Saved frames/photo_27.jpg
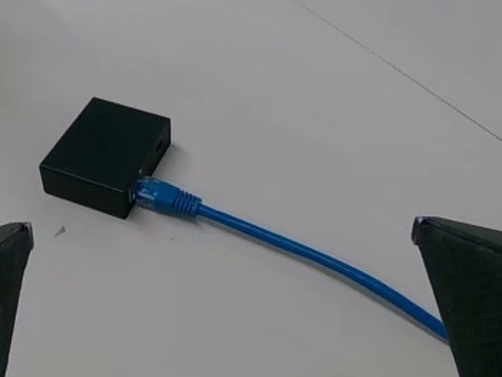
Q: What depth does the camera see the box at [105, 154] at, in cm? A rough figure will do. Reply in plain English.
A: Close to 24 centimetres.
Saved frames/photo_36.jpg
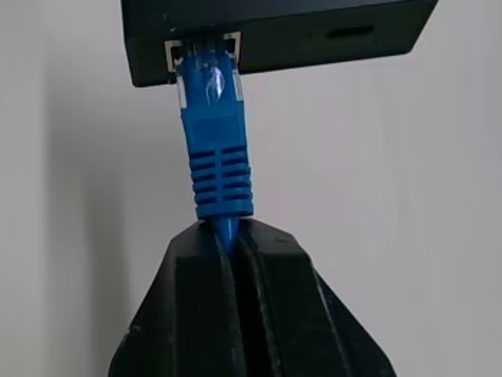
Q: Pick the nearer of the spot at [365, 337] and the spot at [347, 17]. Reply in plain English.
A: The spot at [365, 337] is closer.
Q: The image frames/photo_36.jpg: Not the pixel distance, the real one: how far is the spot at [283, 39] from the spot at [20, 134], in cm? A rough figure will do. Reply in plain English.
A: That's roughly 9 centimetres.
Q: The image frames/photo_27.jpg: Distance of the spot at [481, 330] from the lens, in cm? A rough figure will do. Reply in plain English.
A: About 9 centimetres from the camera.
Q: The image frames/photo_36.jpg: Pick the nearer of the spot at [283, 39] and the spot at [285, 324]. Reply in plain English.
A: The spot at [285, 324], by the look of it.
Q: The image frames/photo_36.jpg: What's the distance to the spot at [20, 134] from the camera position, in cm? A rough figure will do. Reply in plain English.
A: Somewhere near 16 centimetres.
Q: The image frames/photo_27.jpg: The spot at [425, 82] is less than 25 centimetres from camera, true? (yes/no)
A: No.
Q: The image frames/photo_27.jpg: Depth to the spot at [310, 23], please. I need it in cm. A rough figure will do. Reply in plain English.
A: About 37 centimetres.
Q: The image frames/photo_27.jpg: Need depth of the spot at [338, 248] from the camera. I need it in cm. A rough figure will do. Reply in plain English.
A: Close to 24 centimetres.
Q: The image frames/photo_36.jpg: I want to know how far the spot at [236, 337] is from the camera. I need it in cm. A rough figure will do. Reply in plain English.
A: Estimated at 6 centimetres.
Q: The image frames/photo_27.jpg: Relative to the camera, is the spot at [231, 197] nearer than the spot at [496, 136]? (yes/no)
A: Yes.
